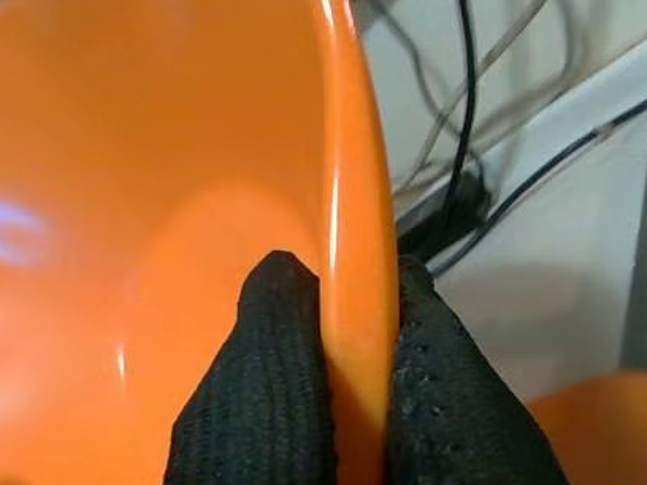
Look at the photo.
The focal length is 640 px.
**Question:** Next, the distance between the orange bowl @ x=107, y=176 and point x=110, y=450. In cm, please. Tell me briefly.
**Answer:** My estimate is 8.4 centimeters.

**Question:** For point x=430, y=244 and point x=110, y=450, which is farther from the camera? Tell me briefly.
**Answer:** Farther: point x=430, y=244

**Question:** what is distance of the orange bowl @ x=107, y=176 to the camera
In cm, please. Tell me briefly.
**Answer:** About 19.6 centimeters from the camera.

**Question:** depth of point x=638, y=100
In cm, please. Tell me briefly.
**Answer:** It's 42.5 centimeters away.

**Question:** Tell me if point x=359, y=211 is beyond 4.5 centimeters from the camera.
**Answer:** Yes

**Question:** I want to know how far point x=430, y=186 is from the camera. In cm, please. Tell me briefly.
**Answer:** It's roughly 53.9 centimeters from the lens.

